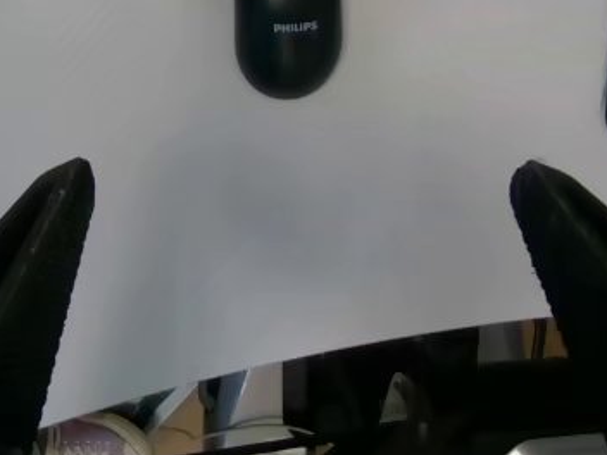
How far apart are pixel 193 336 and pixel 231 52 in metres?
0.168

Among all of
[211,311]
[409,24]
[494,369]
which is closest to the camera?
[409,24]

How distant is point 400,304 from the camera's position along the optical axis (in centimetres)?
35.3

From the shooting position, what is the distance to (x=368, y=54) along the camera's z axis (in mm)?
299

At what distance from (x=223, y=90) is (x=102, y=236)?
107 millimetres

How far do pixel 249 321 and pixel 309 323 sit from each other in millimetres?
37

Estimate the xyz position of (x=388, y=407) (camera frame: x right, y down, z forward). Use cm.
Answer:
(6.0, 12.9, 41.3)

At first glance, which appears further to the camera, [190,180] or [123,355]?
[123,355]

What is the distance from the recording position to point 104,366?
33.3 cm

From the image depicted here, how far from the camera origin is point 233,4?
27.9 centimetres

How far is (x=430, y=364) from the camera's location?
40.7 centimetres

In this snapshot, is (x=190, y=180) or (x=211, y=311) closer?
(x=190, y=180)

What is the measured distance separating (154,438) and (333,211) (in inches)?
7.44

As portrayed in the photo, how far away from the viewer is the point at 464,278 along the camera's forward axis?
0.355 meters

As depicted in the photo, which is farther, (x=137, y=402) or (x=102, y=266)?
(x=137, y=402)

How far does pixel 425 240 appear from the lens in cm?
34.2

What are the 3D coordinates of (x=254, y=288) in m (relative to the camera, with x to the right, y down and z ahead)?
(-0.030, 0.036, 0.333)

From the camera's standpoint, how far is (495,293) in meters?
0.362

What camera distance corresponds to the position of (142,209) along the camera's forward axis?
1.003 ft

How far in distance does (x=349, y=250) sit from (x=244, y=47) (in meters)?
0.133

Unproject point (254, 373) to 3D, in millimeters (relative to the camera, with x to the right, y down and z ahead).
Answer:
(-32, 92, 356)

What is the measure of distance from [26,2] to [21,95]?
1.84 inches

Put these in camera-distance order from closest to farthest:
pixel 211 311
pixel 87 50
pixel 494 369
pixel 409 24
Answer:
pixel 87 50 → pixel 409 24 → pixel 211 311 → pixel 494 369
